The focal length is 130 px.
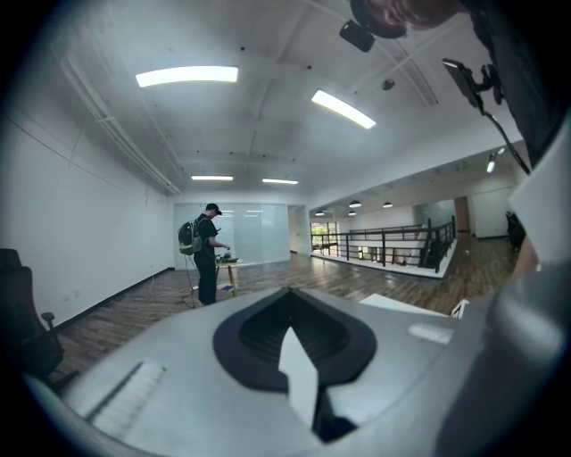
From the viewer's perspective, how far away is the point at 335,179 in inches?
160.47

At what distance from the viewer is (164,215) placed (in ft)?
11.027

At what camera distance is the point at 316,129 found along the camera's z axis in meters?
2.864

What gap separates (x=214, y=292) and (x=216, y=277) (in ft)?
0.714

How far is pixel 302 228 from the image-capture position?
5602 millimetres

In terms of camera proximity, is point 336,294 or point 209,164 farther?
point 209,164

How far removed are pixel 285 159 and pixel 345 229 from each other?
3.573 m

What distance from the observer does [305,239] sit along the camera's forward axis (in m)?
5.470

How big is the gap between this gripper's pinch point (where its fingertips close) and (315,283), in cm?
275.6

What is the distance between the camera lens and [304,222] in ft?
17.968

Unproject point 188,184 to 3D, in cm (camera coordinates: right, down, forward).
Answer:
(-329.0, -138.6, 389.9)

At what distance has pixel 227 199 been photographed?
4.390m

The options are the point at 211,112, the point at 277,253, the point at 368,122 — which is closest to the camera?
the point at 368,122

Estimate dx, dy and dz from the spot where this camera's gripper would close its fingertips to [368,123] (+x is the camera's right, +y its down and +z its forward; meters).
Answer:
(1.301, -1.644, 1.495)

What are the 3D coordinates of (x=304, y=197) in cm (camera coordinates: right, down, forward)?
(82.0, -115.9, 559.1)

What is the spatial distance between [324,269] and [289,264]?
4.094ft

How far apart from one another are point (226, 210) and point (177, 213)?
1637 mm

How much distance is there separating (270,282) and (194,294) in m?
1.552

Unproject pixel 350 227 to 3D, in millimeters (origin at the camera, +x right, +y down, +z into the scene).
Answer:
(2613, 89, 5102)

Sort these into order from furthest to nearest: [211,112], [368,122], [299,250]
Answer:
[299,250] > [211,112] > [368,122]

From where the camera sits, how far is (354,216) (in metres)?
5.035

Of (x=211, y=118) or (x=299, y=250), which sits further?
(x=299, y=250)

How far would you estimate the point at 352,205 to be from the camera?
4.747 metres

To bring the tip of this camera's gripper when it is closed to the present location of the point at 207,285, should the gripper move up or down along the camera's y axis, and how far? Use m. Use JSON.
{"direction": "down", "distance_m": 0.762}

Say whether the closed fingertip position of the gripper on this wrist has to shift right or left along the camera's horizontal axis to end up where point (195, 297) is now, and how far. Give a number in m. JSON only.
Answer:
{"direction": "left", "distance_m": 1.563}

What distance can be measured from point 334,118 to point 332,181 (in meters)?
2.075

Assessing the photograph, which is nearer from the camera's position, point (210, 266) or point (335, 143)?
point (210, 266)
